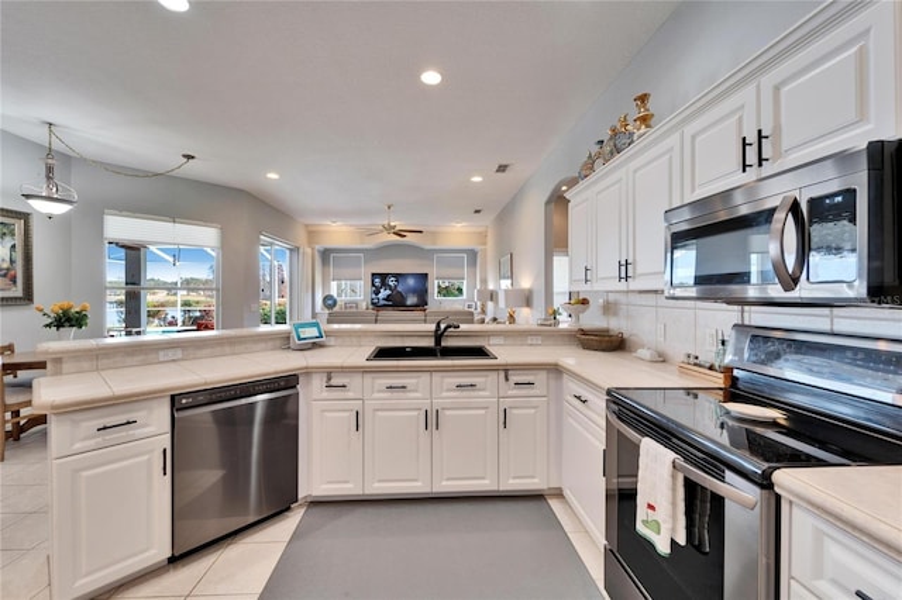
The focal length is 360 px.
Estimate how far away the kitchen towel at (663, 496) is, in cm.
114.8
